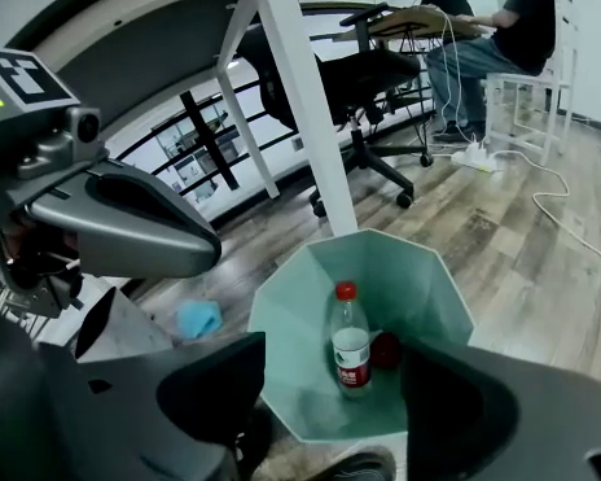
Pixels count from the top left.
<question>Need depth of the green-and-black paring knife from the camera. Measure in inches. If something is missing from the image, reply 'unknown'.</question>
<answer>unknown</answer>
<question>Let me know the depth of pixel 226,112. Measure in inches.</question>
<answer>35.8 inches</answer>
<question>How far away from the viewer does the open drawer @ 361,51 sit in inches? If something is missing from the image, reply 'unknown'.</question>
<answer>unknown</answer>
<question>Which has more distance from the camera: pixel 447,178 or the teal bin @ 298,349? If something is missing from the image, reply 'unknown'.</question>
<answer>Pixel 447,178</answer>
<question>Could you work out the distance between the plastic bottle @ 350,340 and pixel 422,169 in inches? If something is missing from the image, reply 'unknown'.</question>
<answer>34.7 inches</answer>
